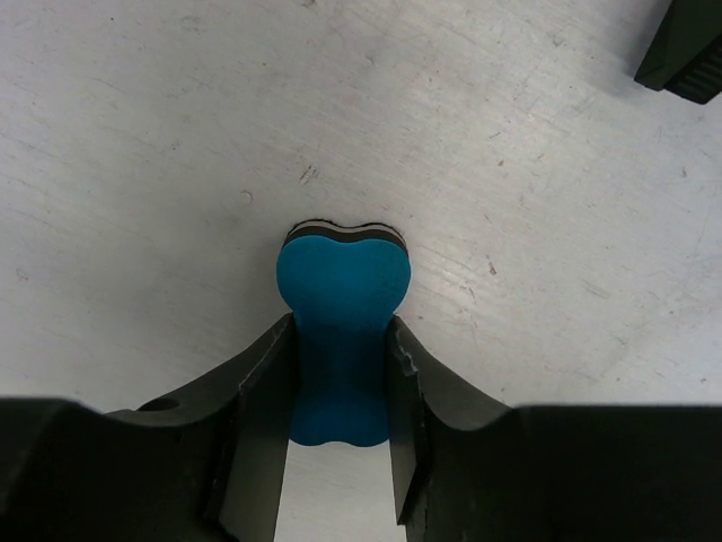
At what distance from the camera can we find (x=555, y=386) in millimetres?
164

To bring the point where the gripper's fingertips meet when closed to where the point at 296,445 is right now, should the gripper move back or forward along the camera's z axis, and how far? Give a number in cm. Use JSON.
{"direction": "forward", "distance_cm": 2.2}

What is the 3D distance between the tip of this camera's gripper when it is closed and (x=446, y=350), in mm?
38

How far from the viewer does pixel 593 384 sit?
0.164 meters

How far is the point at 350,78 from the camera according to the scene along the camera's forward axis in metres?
0.122

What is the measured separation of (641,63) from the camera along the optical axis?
4.76 inches

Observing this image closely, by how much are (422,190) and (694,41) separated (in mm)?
74

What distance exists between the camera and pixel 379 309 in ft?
0.413

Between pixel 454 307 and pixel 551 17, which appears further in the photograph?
pixel 454 307

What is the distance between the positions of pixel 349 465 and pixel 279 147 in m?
0.124

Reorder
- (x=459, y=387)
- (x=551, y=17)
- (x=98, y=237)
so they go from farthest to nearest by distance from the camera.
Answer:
(x=98, y=237), (x=551, y=17), (x=459, y=387)

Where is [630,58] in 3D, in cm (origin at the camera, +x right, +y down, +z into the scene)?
(7.5, -6.1, 12.2)

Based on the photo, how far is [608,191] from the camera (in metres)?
0.136

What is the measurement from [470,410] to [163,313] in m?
0.114

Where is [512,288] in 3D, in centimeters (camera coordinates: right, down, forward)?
(5.1, 0.4, 14.8)

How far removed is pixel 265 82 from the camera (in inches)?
4.82

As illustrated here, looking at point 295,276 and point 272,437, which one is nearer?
point 272,437

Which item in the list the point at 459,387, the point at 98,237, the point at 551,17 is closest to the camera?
the point at 459,387

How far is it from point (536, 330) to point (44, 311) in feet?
0.553

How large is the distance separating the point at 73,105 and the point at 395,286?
0.104 meters

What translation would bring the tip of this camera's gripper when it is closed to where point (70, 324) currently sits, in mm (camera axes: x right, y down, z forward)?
(-93, -1, 0)

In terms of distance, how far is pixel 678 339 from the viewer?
15.7 cm

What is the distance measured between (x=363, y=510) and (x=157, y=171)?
0.155 m

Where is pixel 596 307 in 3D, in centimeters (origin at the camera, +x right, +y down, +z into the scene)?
(8.1, 1.0, 15.2)

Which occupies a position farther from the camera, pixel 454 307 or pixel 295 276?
pixel 454 307

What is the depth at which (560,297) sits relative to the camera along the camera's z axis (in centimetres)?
15.0

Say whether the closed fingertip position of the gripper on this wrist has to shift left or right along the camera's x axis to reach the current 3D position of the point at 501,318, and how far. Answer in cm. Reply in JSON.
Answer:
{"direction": "right", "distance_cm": 5.5}
